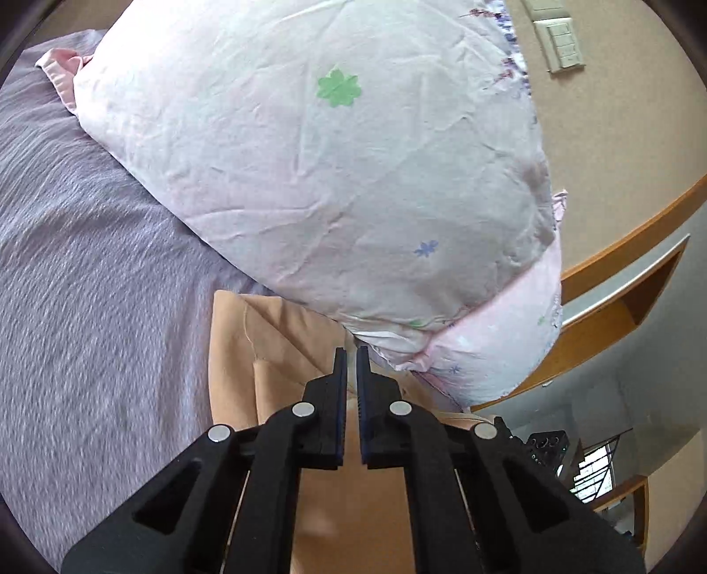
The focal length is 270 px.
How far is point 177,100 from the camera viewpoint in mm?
98

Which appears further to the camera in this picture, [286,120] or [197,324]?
[197,324]

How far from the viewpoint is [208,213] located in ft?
0.493

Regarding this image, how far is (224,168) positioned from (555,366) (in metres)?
2.098

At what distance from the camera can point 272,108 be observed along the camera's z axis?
11.4 centimetres

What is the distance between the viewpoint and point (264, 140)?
123 mm

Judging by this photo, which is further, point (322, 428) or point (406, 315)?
point (406, 315)

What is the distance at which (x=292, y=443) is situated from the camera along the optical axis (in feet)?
0.206

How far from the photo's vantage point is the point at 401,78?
121mm

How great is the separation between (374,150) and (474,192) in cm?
9.0

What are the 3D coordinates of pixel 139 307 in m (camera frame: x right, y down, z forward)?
(-0.118, 0.011, 0.117)

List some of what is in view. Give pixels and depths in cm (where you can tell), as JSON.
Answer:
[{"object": "lilac bed sheet", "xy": [89, 287]}, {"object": "tan garment", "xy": [274, 353], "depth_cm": 17.8}]

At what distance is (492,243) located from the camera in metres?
0.236

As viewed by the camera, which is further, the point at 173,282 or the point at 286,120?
the point at 173,282

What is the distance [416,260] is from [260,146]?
0.475 feet

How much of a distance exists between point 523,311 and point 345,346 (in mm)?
340

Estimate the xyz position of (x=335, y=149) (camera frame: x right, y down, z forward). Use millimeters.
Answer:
(-9, -76, 137)

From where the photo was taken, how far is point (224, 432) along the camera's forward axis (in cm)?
6.5
